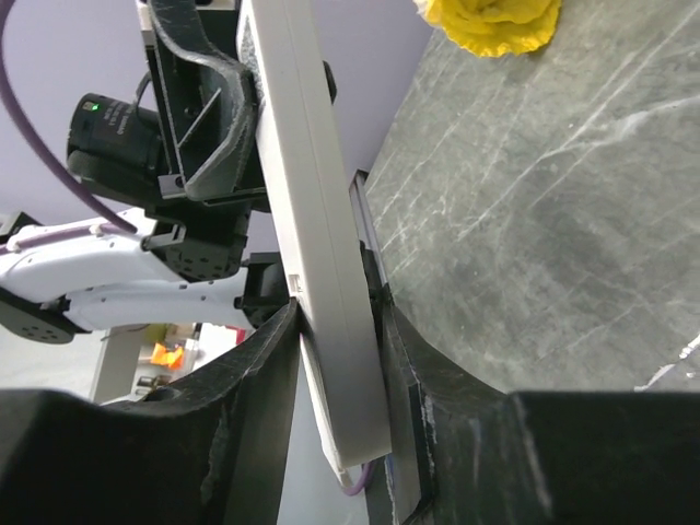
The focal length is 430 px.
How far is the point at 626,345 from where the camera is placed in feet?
0.691

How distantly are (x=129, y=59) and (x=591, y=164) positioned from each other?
0.566 metres

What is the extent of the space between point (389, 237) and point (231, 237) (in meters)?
0.242

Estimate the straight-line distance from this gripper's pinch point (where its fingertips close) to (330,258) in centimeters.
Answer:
2.9

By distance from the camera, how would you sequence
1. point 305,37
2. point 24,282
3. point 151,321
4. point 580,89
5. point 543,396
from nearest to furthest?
point 543,396 < point 305,37 < point 580,89 < point 24,282 < point 151,321

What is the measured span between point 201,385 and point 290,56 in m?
0.095

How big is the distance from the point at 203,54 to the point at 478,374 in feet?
0.860

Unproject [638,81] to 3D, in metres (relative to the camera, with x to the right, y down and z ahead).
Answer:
(0.159, -0.101, 0.241)

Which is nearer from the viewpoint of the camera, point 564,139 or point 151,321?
point 564,139

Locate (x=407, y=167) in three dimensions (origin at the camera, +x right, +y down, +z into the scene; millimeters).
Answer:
(61, -113, 530)

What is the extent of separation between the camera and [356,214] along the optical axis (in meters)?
0.676

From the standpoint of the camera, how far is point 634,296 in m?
0.212

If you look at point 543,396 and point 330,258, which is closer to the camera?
point 543,396

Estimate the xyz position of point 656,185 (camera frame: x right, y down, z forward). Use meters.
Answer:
(0.151, -0.038, 0.215)

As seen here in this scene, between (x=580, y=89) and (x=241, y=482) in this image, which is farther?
(x=580, y=89)

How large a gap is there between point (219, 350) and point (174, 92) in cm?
267.7

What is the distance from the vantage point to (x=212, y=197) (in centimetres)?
20.5

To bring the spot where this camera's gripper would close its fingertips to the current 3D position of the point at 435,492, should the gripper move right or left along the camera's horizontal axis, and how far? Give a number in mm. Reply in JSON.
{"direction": "right", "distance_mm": 17}

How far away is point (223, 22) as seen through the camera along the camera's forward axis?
207 millimetres

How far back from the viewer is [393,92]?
63.7 centimetres

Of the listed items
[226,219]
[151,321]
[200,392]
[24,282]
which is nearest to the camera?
[200,392]

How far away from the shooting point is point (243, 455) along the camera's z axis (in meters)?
0.078

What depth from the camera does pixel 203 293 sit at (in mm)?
431

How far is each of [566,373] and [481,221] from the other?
5.86 inches

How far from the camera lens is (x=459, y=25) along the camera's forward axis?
1.113ft

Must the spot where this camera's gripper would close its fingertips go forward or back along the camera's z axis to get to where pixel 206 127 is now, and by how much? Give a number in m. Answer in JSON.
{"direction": "forward", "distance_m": 0.041}

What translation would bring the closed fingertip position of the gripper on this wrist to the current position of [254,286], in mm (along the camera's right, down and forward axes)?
(-100, 8, 290)
